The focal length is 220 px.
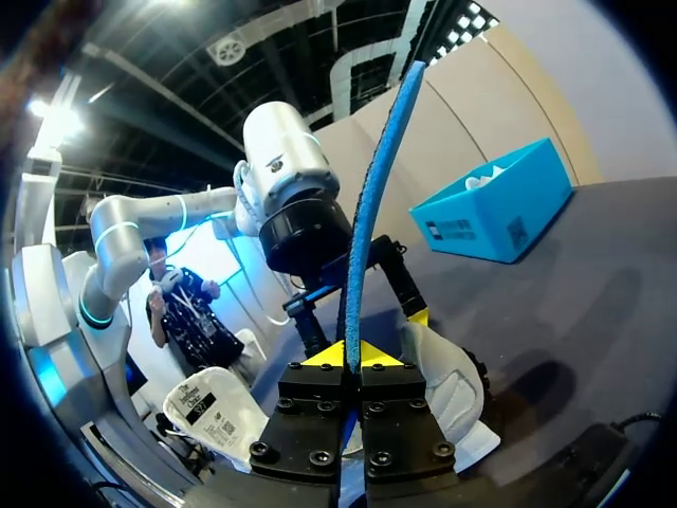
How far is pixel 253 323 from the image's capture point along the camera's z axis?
5.570 feet

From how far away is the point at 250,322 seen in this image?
1.695 metres

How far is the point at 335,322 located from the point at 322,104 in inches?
230.66

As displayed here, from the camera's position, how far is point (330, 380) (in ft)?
0.248

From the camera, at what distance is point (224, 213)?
1.868ft

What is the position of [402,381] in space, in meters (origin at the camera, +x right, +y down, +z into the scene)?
(0.019, 0.046, 0.074)

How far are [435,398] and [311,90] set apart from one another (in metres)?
5.819

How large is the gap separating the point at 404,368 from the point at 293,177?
0.199 meters

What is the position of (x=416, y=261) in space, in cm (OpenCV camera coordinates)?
(19.4, 0.5, 66.9)

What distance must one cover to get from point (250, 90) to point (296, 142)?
4.967 metres

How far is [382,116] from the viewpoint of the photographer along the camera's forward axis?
1724 mm

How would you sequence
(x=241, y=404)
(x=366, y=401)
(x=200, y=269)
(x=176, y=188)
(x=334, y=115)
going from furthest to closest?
(x=334, y=115) → (x=176, y=188) → (x=200, y=269) → (x=241, y=404) → (x=366, y=401)

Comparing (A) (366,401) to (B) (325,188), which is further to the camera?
(B) (325,188)

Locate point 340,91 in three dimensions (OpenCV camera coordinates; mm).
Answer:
(-331, -4160, 4338)

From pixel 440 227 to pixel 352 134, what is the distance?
1.701 m

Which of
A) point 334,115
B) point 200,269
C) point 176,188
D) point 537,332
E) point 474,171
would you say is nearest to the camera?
point 537,332

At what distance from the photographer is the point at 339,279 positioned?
21.0 centimetres

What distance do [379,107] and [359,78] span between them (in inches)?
153.31

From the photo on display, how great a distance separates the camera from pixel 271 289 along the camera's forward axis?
1909 mm

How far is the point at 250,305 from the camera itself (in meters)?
1.695

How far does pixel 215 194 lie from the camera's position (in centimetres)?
53.6

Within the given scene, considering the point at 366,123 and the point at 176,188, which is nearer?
the point at 366,123

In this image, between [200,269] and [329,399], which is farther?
[200,269]
